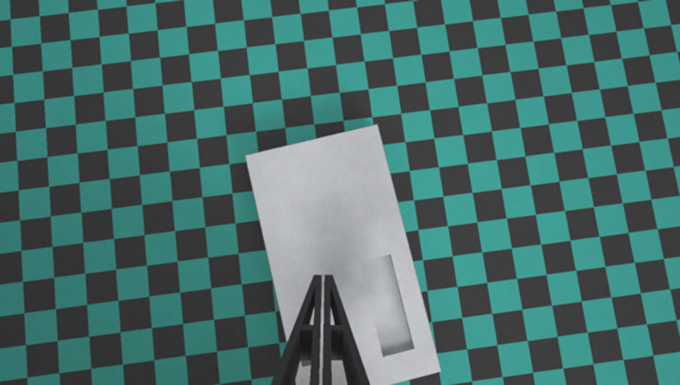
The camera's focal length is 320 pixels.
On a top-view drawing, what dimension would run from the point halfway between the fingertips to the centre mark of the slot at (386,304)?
47 mm
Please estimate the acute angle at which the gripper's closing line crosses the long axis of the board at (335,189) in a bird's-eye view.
75°
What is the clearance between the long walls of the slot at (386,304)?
19 mm
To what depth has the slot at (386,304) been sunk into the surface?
7 mm
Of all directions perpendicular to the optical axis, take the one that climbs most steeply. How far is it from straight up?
85°
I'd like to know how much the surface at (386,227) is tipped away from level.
0°
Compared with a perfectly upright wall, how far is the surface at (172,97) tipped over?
90°
